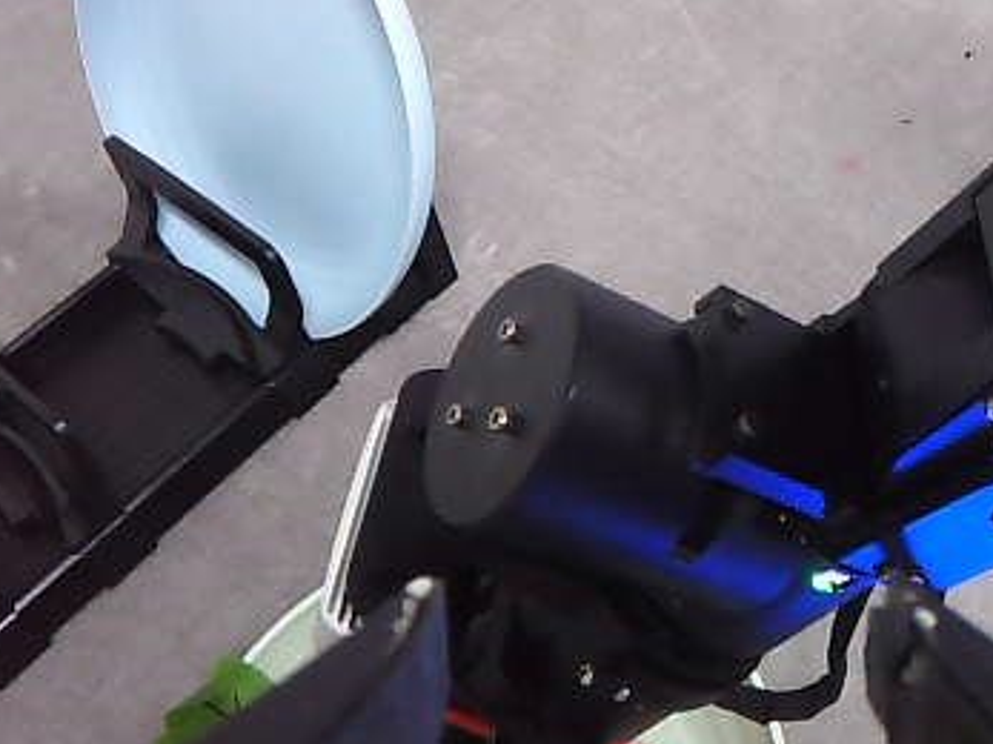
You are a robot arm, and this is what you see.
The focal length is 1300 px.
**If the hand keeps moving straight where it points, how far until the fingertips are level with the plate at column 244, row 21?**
Projected onto the approach axis, the distance from the fingertips to the plate at column 244, row 21 comes to 15.9 inches.

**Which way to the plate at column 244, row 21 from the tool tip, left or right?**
The side of the gripper that the plate at column 244, row 21 is on is the left.

